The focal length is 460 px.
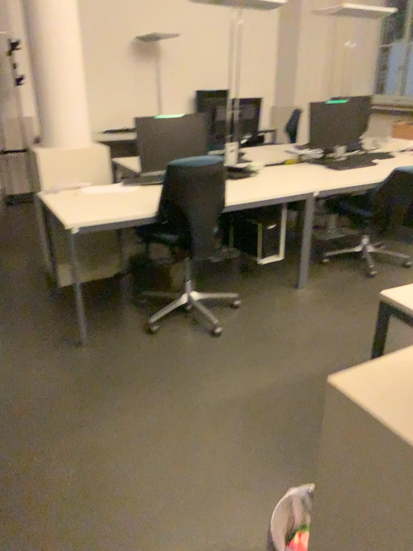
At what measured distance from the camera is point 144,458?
1836mm

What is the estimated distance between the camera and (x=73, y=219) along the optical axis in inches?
97.6

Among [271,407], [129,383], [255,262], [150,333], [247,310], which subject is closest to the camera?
[271,407]

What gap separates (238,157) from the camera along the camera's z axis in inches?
150

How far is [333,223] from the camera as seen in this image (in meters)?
4.32

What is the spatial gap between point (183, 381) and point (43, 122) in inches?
78.5

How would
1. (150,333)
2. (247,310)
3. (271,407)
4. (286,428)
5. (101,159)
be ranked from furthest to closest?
(101,159) → (247,310) → (150,333) → (271,407) → (286,428)

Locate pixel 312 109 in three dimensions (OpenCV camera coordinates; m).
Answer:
(0.87, -1.31, 3.77)

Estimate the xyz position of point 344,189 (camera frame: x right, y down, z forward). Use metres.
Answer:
(0.96, -0.56, 3.18)

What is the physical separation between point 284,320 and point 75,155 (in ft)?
5.86

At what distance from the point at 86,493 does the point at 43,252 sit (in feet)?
6.49

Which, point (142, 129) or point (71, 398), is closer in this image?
point (71, 398)

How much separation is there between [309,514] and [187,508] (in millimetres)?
467

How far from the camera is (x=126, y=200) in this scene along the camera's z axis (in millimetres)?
2842

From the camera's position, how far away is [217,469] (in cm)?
178

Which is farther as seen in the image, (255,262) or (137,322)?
(255,262)

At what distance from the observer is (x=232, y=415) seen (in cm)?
207

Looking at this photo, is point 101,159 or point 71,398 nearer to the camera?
point 71,398

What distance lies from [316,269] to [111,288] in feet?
5.26

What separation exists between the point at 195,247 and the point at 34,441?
1273 mm

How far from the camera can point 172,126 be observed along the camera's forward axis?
318cm

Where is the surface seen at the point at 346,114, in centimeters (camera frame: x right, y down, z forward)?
(116, -128, 377)

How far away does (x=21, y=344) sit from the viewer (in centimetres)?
264
